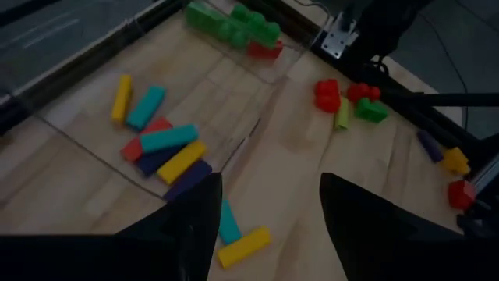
Operator: How far forward until the jaws are level with the chunky yellow block at (123, 93)? Roughly is fine.
Robot: 259 mm.
Operator: to point at the chunky yellow block at (123, 93) how must the gripper move in left right and up down
Roughly is fine.
Robot: Left: 191 mm, up: 0 mm.
